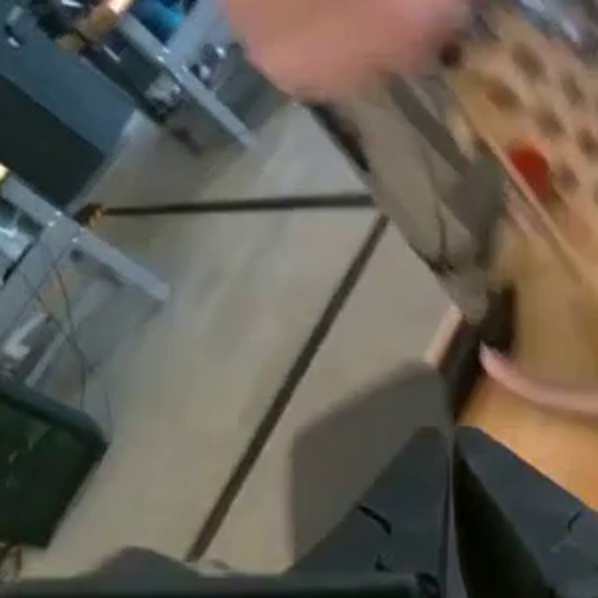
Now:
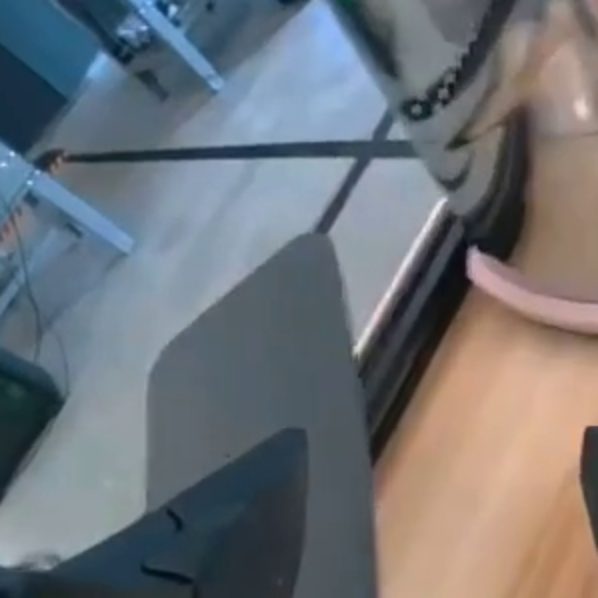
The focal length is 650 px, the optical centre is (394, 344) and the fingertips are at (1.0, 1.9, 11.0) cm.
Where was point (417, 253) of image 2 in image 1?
[443, 345]
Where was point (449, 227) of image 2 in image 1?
[464, 329]
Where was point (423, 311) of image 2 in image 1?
[455, 382]
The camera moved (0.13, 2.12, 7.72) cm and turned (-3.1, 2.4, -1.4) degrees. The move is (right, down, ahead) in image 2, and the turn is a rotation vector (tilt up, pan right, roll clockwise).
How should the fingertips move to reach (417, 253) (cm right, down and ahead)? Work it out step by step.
Same point in image 1: (443, 345)
Lens distortion: small
Without the rotation = (443, 345) rotated by (3.1, -2.4, 1.4) degrees = (416, 311)
Shift in y = 311 - 253 = 58 px
Pixels from centre = 311 - 344 = -33 px
Depth = (focal length * move down - pixels from centre * move ahead) / shift = (650 * 2.12 - (-33) * 7.72) / 58 = (1378 - (-254.76)) / 58 = 1632.76 / 58 = 28.2 cm
Right of the camera = (x - centre x) * depth / focal length = (417 - 394) * 28.2 / 650 = 1.0 cm
Down from the camera = (y - centre y) * depth / focal length = (253 - 344) * 28.2 / 650 = -3.9 cm
Offset = (right, down, depth) - fingertips = (1.0, -3.9, 28.2) - (1.0, 1.9, 11.0) = (0.0, -5.8, 17.2) cm
Would closing now pinch that exact spot? no
